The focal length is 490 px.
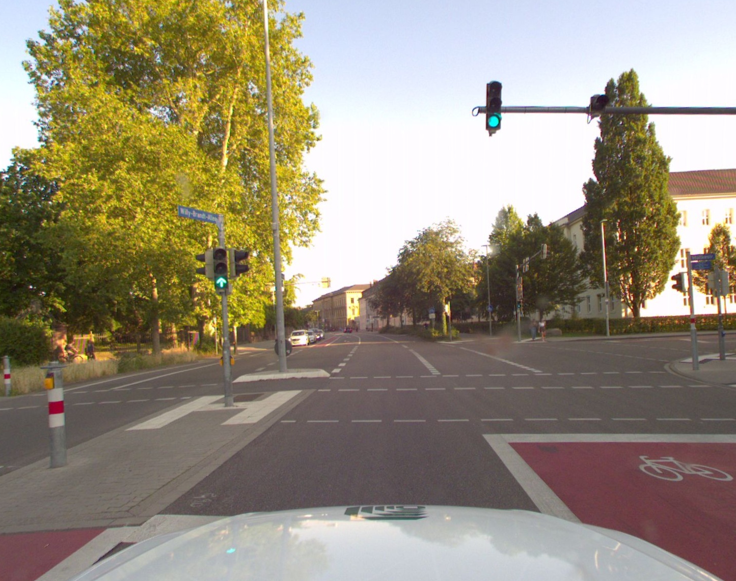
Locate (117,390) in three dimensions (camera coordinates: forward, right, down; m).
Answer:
(15.38, -7.74, 3.08)

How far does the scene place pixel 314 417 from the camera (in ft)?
27.0

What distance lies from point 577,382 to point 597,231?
3262 centimetres

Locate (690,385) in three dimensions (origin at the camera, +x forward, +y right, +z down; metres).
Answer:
(11.45, 7.67, 2.24)

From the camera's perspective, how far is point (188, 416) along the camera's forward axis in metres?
9.13

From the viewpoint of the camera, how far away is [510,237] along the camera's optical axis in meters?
47.1

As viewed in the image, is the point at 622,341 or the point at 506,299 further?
the point at 506,299

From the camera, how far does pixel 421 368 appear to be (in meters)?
17.4

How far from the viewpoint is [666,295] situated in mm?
50540

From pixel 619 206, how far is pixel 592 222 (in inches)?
145

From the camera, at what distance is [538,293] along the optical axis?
43.9 meters

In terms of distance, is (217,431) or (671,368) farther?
(671,368)

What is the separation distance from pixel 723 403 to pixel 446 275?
3467 cm

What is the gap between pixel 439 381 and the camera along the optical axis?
13.2 metres

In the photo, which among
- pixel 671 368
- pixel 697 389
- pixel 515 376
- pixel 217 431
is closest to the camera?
pixel 217 431

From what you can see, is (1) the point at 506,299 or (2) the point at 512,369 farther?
(1) the point at 506,299

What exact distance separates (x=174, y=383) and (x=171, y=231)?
11.8 meters

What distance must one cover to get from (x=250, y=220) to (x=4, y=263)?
2273 centimetres

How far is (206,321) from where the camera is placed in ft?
124

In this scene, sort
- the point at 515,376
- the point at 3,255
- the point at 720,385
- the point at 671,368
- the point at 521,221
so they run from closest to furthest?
the point at 720,385, the point at 515,376, the point at 671,368, the point at 3,255, the point at 521,221

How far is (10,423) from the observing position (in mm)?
10006

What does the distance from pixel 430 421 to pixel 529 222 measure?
143ft

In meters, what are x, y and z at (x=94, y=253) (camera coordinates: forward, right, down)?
(24.20, -13.09, -1.74)
